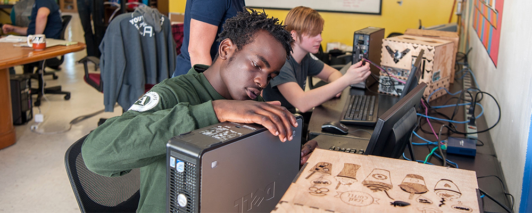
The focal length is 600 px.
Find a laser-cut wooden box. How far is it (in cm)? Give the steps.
Pixel: (430, 63)
Endpoints: (382, 50), (452, 70)
Apparent span = sqrt((452 - 382)^2 + (70 - 50)^2) = 73 px
Actual span: about 43.0 cm
Depth = focal length * actual span / apparent span = 600 * 43.0 / 73 = 353.4 cm
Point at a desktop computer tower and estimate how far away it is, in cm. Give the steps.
Pixel: (367, 50)
Endpoints: (364, 88), (369, 26)
Apparent span = sqrt((369 - 364)^2 + (88 - 26)^2) = 62 px
Actual span: about 38.5 cm
Depth = focal length * actual span / apparent span = 600 * 38.5 / 62 = 372.6 cm
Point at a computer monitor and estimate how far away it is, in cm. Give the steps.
Pixel: (396, 126)
Endpoints: (377, 155), (423, 82)
Apparent span = sqrt((423 - 377)^2 + (155 - 82)^2) = 86 px
Actual span: about 32.0 cm
Depth = focal length * actual span / apparent span = 600 * 32.0 / 86 = 223.3 cm
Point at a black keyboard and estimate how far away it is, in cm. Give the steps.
Pixel: (360, 110)
Endpoints: (340, 117), (377, 104)
Apparent span = sqrt((377 - 340)^2 + (117 - 104)^2) = 39 px
Actual span: about 20.8 cm
Depth = focal length * actual span / apparent span = 600 * 20.8 / 39 = 320.0 cm
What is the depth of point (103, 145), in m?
1.964
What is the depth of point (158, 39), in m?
4.535
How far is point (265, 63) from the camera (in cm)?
218.1
